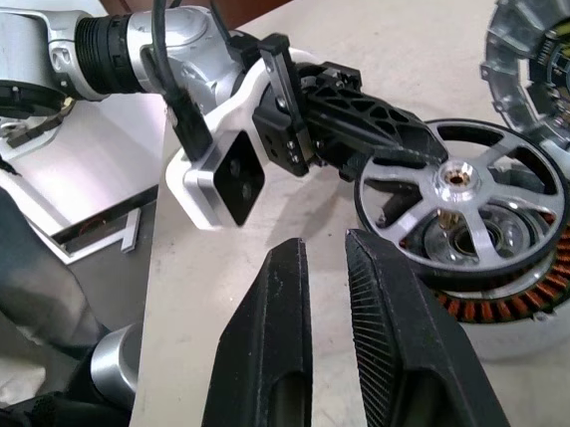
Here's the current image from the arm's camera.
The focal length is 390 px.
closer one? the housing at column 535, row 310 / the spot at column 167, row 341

The housing at column 535, row 310

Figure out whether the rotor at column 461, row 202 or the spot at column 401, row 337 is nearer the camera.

The spot at column 401, row 337

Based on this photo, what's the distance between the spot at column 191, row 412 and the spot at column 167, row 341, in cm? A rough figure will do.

5 centimeters

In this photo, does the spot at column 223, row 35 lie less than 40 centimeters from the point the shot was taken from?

Yes

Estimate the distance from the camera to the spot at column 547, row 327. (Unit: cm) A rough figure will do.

15 centimeters

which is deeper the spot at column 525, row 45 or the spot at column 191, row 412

The spot at column 191, row 412

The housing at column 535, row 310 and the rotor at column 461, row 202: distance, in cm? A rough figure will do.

5 centimeters

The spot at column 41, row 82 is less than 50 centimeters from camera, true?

Yes

